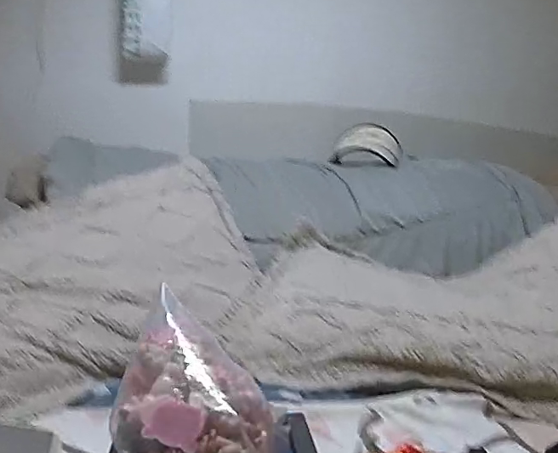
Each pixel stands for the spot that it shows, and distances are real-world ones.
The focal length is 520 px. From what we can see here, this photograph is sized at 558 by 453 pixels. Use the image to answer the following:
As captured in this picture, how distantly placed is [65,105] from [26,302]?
2.492 ft

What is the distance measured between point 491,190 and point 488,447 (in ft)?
2.363

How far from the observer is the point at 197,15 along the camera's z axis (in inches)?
49.36

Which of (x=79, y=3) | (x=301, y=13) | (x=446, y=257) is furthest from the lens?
(x=301, y=13)

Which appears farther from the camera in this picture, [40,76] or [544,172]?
[544,172]

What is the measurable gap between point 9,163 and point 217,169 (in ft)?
1.972

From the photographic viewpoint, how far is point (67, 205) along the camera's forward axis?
84.4 cm

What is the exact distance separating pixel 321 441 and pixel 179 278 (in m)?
0.364

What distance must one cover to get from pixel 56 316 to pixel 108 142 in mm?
731

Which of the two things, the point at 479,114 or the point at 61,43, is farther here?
the point at 479,114

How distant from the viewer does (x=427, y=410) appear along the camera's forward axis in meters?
0.602

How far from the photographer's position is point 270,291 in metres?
0.853

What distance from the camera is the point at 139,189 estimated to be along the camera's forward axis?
2.927 feet

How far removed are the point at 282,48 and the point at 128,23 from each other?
15.65 inches

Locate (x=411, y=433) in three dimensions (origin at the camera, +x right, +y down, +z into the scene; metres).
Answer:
(0.163, 0.238, 0.574)

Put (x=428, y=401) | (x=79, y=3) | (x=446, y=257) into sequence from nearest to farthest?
(x=428, y=401)
(x=446, y=257)
(x=79, y=3)

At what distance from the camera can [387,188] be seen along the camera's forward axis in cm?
110.1

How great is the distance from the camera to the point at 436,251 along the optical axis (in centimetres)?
106.0

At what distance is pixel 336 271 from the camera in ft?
2.955

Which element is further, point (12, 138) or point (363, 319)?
point (12, 138)

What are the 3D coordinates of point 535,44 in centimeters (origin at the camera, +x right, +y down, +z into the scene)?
(81.1, -58.6, 143.6)

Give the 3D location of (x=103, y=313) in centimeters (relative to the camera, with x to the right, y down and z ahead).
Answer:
(-24.5, 11.9, 69.6)

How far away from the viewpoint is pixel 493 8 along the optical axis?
1.388 m
